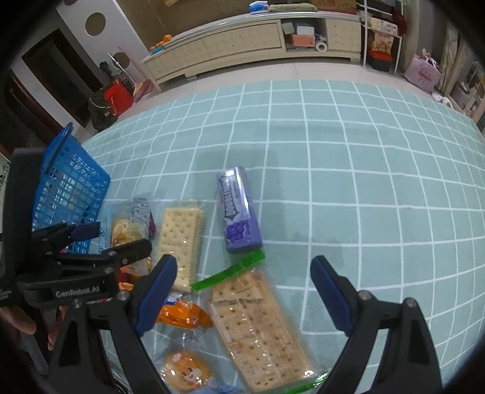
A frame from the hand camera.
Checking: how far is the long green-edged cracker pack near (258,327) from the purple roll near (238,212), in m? 0.095 m
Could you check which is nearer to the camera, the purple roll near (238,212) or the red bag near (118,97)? the purple roll
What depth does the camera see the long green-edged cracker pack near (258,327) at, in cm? 11.9 cm
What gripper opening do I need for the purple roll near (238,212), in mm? 25 mm
